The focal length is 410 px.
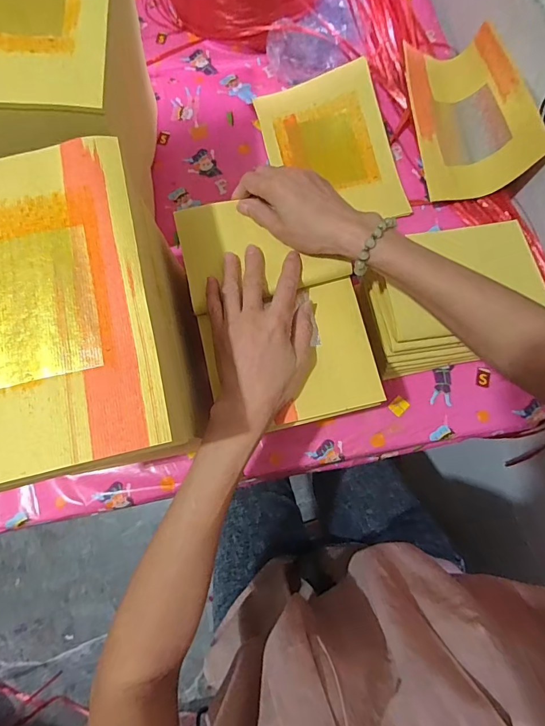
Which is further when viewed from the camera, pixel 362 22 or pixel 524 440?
pixel 524 440

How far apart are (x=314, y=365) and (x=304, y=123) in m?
0.379

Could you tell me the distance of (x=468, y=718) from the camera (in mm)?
213

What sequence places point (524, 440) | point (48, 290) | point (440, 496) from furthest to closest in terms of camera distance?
point (440, 496), point (524, 440), point (48, 290)

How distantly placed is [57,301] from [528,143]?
555 millimetres

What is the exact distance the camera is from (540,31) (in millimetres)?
465

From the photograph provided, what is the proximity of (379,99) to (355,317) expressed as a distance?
0.378 meters

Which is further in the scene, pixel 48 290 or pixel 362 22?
pixel 362 22

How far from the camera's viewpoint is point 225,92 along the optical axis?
1.904 feet

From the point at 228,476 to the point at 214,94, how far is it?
546 millimetres

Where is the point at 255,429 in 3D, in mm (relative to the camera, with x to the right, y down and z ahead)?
(-15, 55, 347)

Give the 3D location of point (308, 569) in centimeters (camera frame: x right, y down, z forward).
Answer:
(4.4, 25.4, 52.1)

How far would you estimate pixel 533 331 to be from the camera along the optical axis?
31.2 centimetres

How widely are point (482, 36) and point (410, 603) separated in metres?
0.686

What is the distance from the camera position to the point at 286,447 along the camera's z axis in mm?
485

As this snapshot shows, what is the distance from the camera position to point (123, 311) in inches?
10.60

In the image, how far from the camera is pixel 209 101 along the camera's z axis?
57.8cm

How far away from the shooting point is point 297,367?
369 millimetres

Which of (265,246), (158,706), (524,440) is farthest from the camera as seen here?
(524,440)

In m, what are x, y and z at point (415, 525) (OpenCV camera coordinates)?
(0.206, 0.234, 0.616)

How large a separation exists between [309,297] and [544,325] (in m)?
0.193

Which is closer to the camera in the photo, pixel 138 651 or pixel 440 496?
pixel 138 651

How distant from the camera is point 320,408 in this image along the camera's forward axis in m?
0.387
